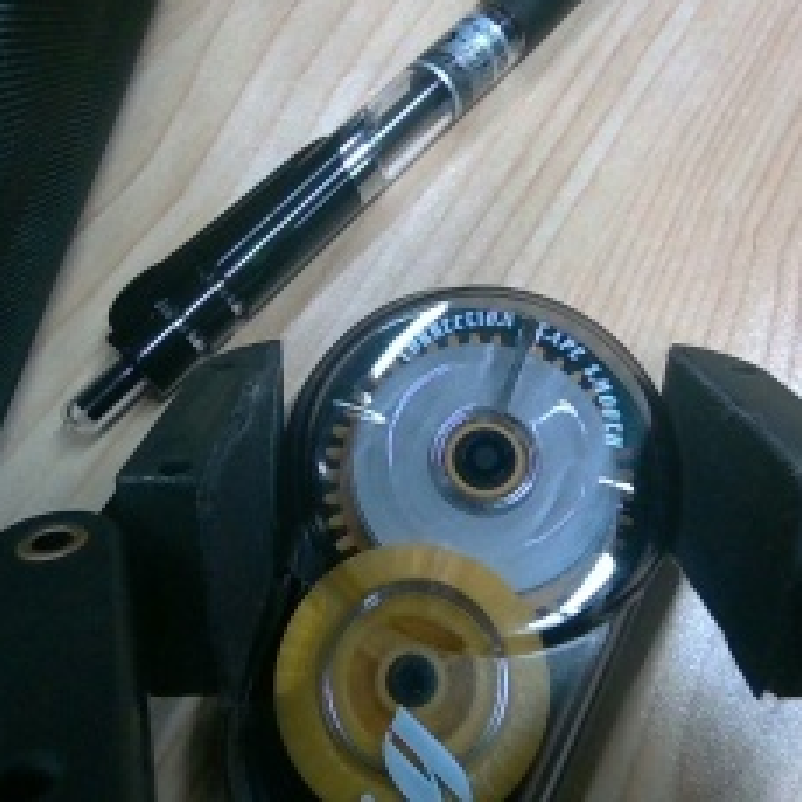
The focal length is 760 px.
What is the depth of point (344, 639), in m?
0.077
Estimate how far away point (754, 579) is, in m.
0.076
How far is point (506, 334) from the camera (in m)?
0.089
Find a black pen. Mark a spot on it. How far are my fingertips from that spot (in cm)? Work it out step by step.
Where the fingertips would meet: at (467, 433), depth ~ 11.4 cm
Black pen: at (176, 309), depth ~ 10.8 cm
Forward = object depth - fingertip depth = 10.8 - 11.4 = -0.6 cm
Right of the fingertips ~ -4.1 cm
Down from the fingertips ~ -1.8 cm
Total distance = sqrt(forward**2 + right**2 + down**2) = sqrt((-0.6)**2 + (-4.1)**2 + (-1.8)**2) = 4.5 cm
